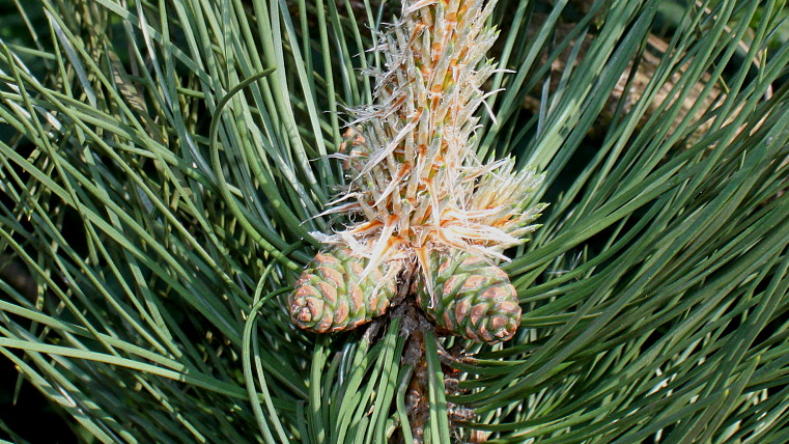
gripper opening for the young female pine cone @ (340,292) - 0.7 inches.
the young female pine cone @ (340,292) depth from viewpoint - 11.9 inches.
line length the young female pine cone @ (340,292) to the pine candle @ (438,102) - 1.8 inches.
